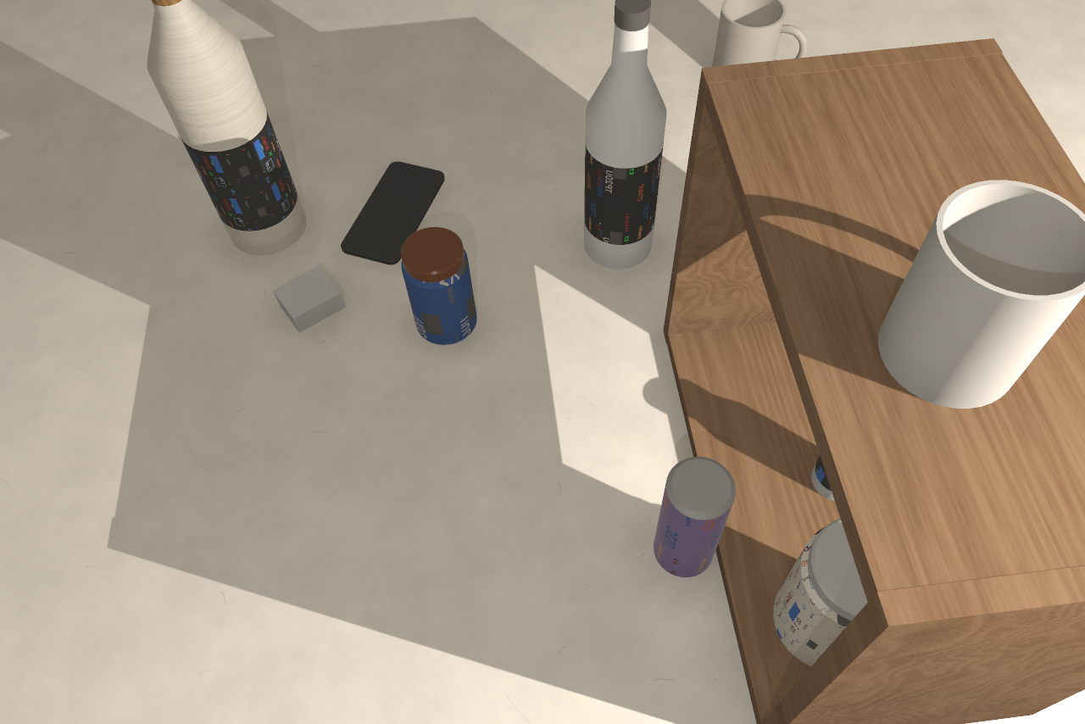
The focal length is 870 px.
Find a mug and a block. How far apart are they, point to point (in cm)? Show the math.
Mug: pixel (753, 39), depth ≈ 104.9 cm
Block: pixel (309, 298), depth ≈ 91.2 cm
Difference in the image plane ≈ 59.2 cm
Depth difference = 104.9 − 91.2 = 13.7 cm
Total distance = √(difference in the image plane² + depth difference²) = √(59.2² + 13.7²) = 60.8 cm
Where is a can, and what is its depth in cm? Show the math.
Position in the image: (692, 515)
Edges: (661, 506), (723, 527)
Span in the image = √((723 − 661)² + (527 − 506)²) = 65 px
Actual span ≈ 4.9 cm
Distance from the camera = focal length × actual span / span in the image = 870 × 4.9 / 65 = 65.6 cm
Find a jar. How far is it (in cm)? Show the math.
Position in the image: (439, 285)
Edges: (408, 292), (471, 279)
Span in the image = √((471 − 408)² + (292 − 279)²) = 64 px
Actual span ≈ 6.2 cm
Distance from the camera = focal length × actual span / span in the image = 870 × 6.2 / 64 = 84.3 cm
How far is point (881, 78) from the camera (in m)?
0.622
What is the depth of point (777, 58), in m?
1.142
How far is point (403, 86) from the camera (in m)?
1.133
